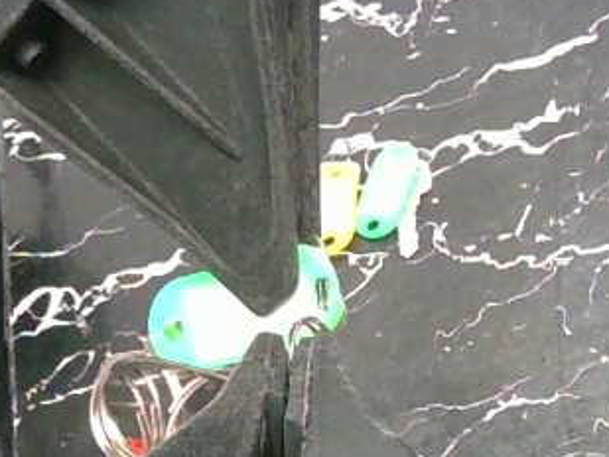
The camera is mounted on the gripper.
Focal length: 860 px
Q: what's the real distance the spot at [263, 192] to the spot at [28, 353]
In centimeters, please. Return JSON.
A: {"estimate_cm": 25.7}
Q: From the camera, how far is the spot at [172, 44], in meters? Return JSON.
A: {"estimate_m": 0.172}
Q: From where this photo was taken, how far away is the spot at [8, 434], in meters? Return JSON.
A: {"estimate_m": 0.376}
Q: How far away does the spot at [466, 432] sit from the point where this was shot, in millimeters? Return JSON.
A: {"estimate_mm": 308}
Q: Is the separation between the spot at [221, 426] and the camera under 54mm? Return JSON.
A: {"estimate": false}
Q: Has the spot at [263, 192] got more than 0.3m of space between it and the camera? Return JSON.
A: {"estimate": false}
